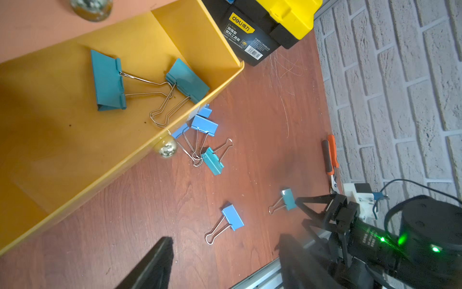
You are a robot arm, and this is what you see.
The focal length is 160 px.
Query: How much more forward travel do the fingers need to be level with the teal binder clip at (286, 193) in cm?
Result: Around 27.3 centimeters forward.
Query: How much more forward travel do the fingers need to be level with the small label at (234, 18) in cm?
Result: Around 31.5 centimeters forward.
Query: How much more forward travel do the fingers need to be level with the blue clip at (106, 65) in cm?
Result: Around 12.2 centimeters forward.
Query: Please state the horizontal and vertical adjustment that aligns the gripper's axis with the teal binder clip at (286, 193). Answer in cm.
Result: Go 15.7 centimeters to the right and 20.8 centimeters down.
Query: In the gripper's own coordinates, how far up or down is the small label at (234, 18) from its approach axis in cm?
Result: Shift 15.5 centimeters up to line up.
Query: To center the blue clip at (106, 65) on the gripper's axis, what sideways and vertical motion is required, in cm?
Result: In the gripper frame, pointing the fingers straight at the blue clip at (106, 65) calls for a shift of 12.4 centimeters to the left and 8.4 centimeters up.
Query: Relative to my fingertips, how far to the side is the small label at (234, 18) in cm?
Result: About 1.4 centimeters to the right, I think.
